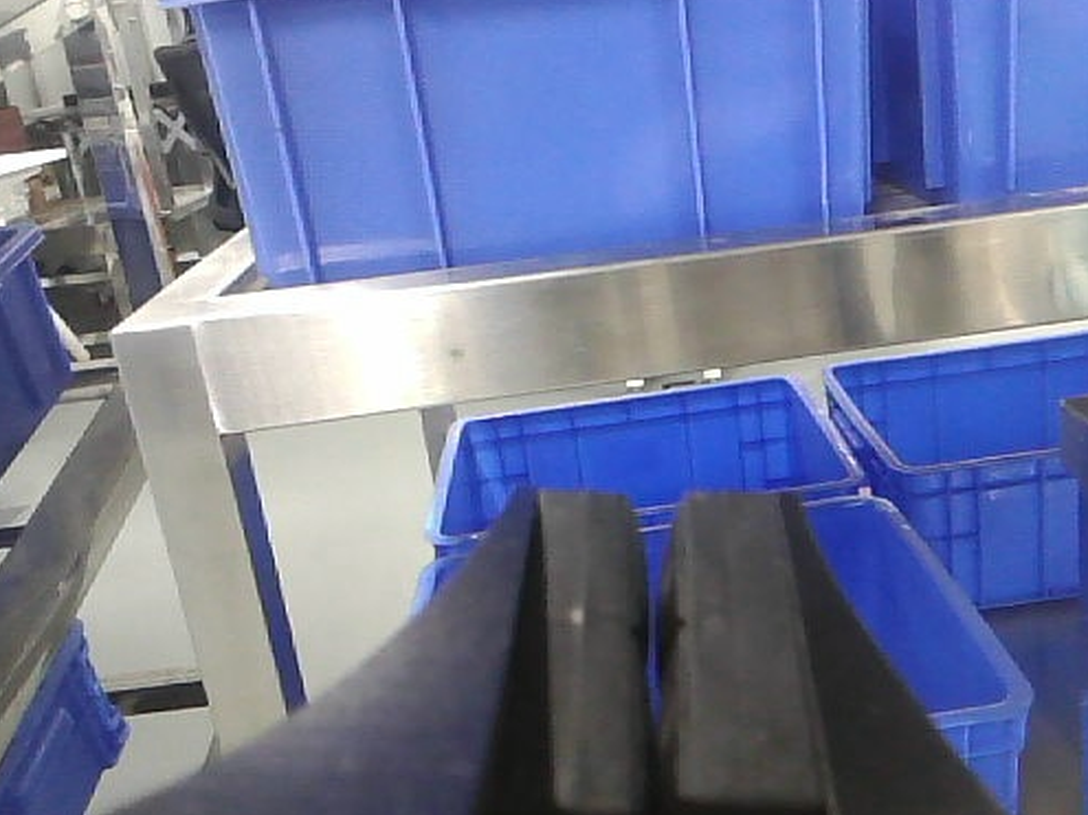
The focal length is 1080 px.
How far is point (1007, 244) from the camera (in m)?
0.528
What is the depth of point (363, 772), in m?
0.066
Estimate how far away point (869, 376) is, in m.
1.316
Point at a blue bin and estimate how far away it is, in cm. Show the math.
Pixel: (636, 84)
Edge pixels: (228, 134), (866, 61)
Span in pixels = sqrt((866 - 228)^2 + (134 - 61)^2) = 642 px
Actual span: about 32.1 cm
Distance from the camera = focal length * actual span / span in pixels = 1080 * 32.1 / 642 = 54.0 cm
